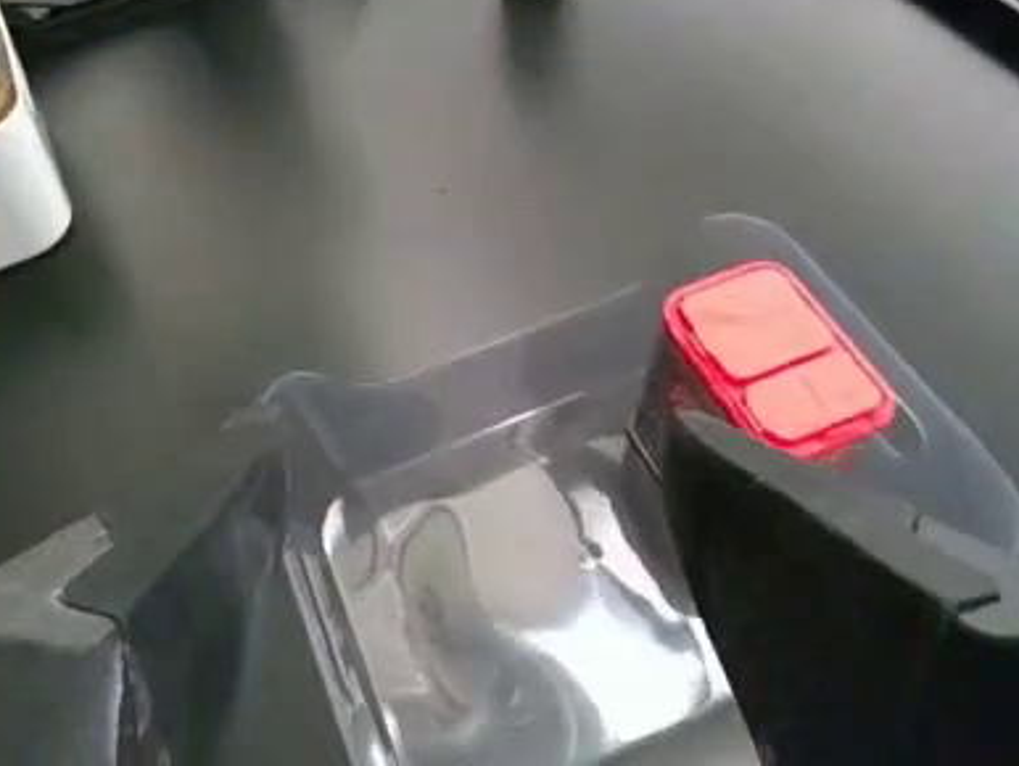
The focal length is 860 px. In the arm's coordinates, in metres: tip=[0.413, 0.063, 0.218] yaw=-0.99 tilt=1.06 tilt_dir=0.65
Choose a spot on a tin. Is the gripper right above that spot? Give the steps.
Tin: at (777, 360)
Spot straight below the gripper: below the image
Error right in the image ≈ 0.095 m
Error up in the image ≈ 0.107 m
Image right, in the arm's axes = (cos(yaw), sin(yaw)) = (cos(-0.99), sin(-0.99)) = (0.549, -0.836)
Image up, in the arm's axes = (-sin(yaw), cos(yaw)) = (0.836, 0.549)
Move = error right · image right + error up · image up = 0.095 · (0.549, -0.836) + 0.107 · (0.836, 0.549) = (0.142, -0.021) m
Target = tip + move = (0.413, 0.063) + (0.142, -0.021) = (0.555, 0.042) m
Distance to move = √(0.142² + (-0.021)²) = 0.144 m
Lined up (within 0.02 m)? 0.144 ≥ 0.02, so no
